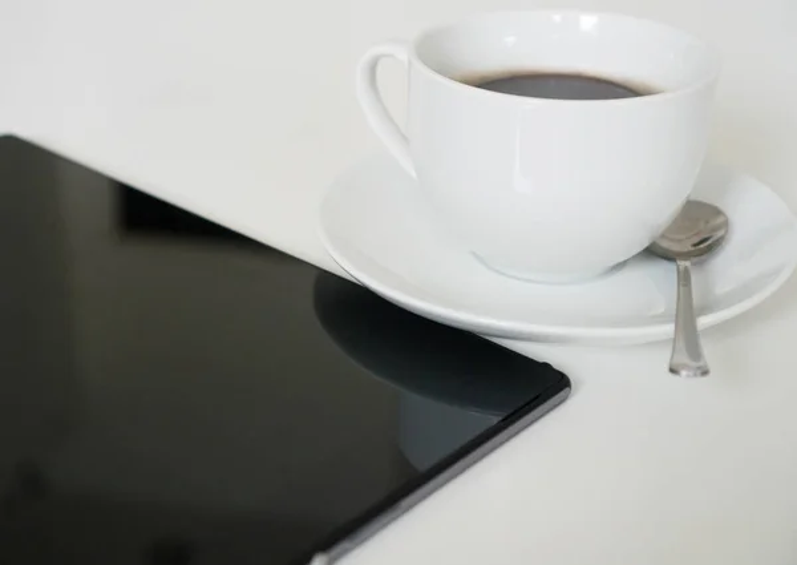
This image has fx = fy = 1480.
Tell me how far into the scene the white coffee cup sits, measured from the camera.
around 43.7 cm

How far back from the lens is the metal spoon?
around 48.5 cm

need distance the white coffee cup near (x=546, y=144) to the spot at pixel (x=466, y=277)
around 6.1 cm

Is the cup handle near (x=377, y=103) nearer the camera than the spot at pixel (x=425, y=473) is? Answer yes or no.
no

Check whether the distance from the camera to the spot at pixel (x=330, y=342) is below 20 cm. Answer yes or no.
no

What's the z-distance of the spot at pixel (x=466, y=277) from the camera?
around 47.7 cm

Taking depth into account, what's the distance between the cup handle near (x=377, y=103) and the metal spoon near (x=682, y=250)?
around 11.3 cm

